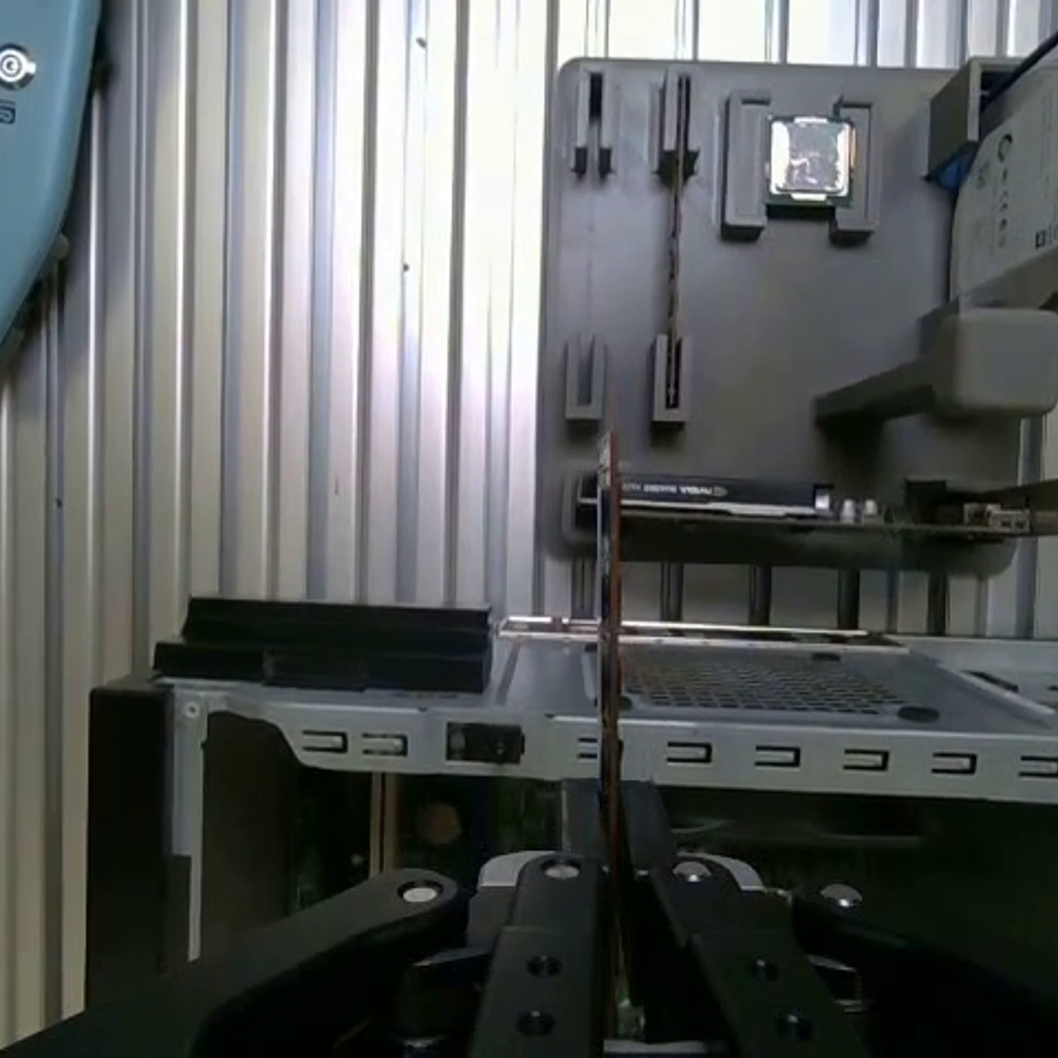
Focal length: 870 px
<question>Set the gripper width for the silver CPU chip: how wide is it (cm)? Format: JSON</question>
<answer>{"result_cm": 3.4}</answer>
